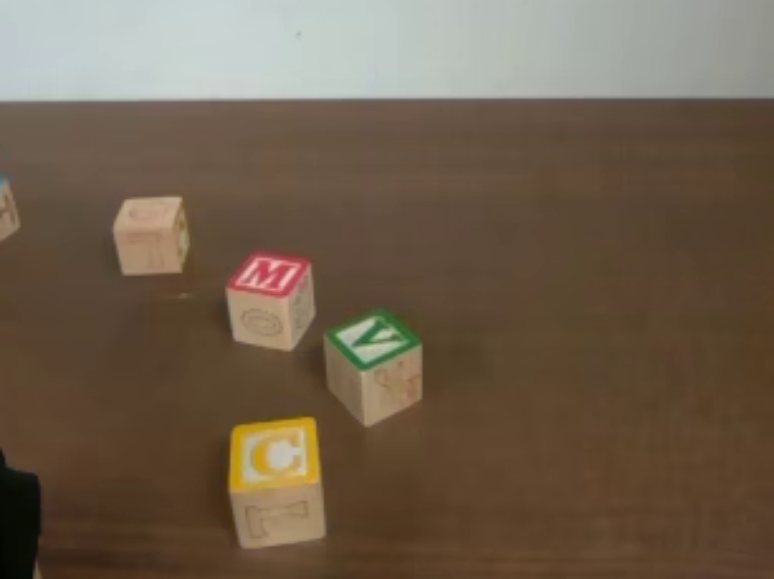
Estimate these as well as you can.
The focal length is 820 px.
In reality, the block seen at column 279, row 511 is 3 cm wide.
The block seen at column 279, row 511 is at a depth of 28 cm.
